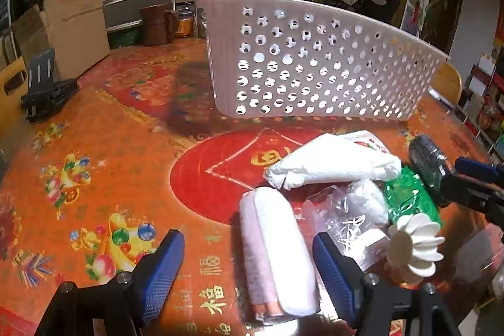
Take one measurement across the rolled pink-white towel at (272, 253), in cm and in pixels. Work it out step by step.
Actual size: about 3.4 cm
Edge pixels: (243, 260), (307, 246)
Size in pixels = sqrt((307 - 243)^2 + (260 - 246)^2) = 66 px
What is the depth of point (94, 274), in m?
0.105
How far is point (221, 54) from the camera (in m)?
0.152
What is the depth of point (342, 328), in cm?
9.7
